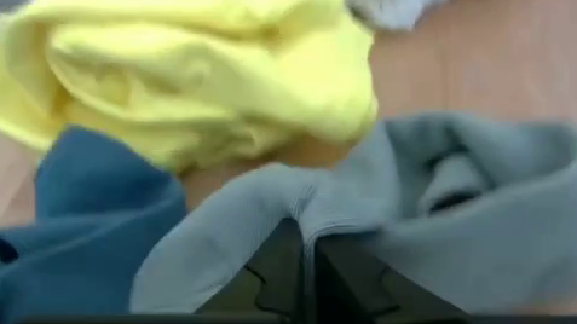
Q: I want to know how far the surface at column 52, row 196 is from the camera. Give it in meters.
A: 0.156m
Q: I want to know how far the surface at column 57, row 250 is from the camera. Give it in meters.
A: 0.122m
Q: I want to know how far the surface at column 403, row 161 is from the camera. Give it in meters.
A: 0.165m
Q: I want to know how far the surface at column 324, row 48 is from the camera. Give it in meters.
A: 0.199m
Q: I want to know how far the surface at column 74, row 206 is from the camera. Give it in meters.
A: 0.159m
Q: I want to know how far the surface at column 324, row 145 is from the camera. Give it in meters.
A: 0.219m
